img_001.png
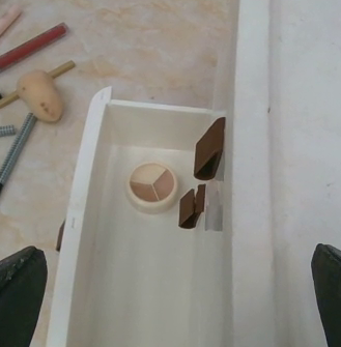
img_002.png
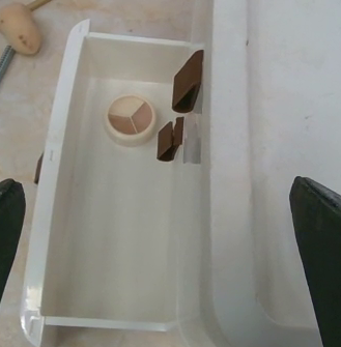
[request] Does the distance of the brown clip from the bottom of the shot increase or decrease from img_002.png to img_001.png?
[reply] decrease
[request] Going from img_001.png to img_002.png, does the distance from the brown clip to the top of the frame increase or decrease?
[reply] decrease
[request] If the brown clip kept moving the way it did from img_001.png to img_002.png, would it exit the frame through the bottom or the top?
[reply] the top
